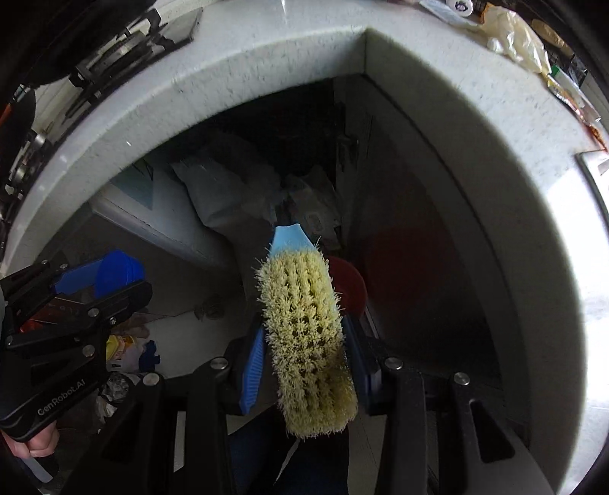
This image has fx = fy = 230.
the scrub brush physical width:
3.4cm
the scrub brush camera range:
9.0cm
